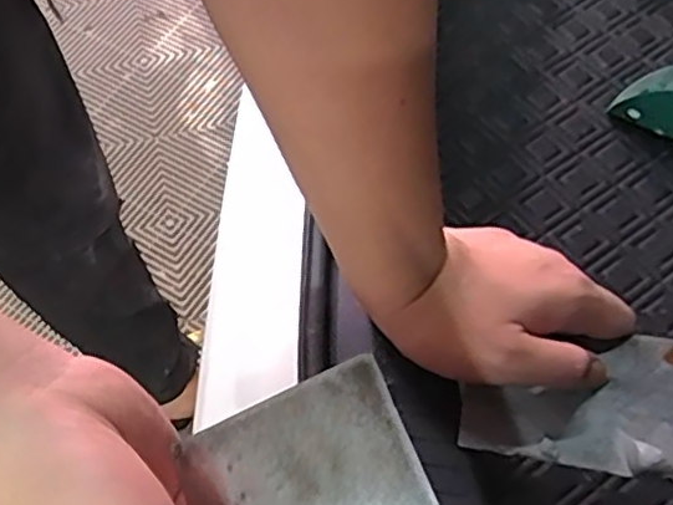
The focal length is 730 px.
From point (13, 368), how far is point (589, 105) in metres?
0.594

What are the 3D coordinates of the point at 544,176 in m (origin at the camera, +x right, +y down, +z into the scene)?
(0.162, -0.056, 0.655)

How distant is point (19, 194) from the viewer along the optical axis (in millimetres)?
623

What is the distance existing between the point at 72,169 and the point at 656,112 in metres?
0.495

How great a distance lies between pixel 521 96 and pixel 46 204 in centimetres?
43.3

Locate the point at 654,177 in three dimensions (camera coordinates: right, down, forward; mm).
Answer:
(247, -53, 658)

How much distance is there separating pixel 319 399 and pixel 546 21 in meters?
0.615

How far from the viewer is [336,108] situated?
30.6cm

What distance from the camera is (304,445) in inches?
8.55

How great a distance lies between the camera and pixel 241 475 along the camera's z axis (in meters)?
0.221

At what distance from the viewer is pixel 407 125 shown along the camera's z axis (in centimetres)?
31.9

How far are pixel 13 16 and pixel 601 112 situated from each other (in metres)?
0.494

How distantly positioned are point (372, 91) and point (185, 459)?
15.9cm

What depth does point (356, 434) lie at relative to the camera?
214 millimetres

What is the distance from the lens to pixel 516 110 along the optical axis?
2.283 feet

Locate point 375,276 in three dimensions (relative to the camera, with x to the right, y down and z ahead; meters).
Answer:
(0.016, 0.014, 0.360)

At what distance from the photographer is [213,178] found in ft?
4.283

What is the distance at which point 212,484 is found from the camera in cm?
22.4
